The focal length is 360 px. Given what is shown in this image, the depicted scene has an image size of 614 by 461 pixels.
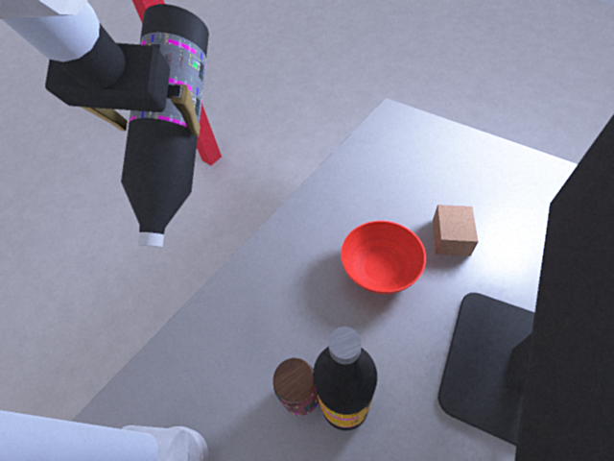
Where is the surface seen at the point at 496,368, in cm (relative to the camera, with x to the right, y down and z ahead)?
(30.3, 22.0, 58.0)

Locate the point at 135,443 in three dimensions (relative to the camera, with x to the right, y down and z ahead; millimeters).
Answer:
(-187, 232, 396)

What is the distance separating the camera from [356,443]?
0.546 m

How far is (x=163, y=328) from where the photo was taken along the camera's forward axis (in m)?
0.678

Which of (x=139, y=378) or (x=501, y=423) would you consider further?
(x=139, y=378)

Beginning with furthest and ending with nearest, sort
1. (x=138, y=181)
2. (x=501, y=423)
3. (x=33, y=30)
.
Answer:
1. (x=501, y=423)
2. (x=138, y=181)
3. (x=33, y=30)

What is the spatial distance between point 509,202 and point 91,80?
2.557ft

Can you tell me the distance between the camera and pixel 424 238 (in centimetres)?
74.3

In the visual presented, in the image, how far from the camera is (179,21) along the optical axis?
471 millimetres

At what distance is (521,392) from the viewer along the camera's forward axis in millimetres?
557

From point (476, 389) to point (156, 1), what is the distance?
4.721 feet

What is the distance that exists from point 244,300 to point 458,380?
1.297 ft

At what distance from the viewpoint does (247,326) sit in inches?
26.28

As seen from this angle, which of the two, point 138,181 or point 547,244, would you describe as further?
point 547,244

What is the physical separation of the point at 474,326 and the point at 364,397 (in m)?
0.315

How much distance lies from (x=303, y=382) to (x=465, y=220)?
1.423 ft

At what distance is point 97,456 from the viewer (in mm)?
328

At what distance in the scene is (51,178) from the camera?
6.072 ft

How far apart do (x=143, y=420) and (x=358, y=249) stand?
1.565 feet

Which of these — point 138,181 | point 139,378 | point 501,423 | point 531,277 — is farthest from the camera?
point 531,277

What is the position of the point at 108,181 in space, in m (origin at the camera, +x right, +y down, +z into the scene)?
(-0.983, -0.240, 1.798)

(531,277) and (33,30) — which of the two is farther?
(531,277)

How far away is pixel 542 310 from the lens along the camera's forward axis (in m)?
0.489
